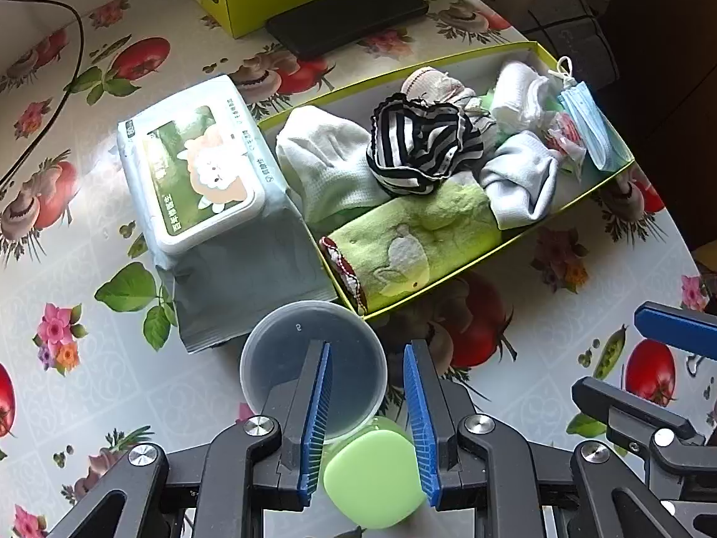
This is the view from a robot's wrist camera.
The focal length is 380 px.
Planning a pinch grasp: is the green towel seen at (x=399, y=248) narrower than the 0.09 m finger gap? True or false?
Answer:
True
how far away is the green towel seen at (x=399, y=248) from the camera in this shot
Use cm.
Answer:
22.2 cm
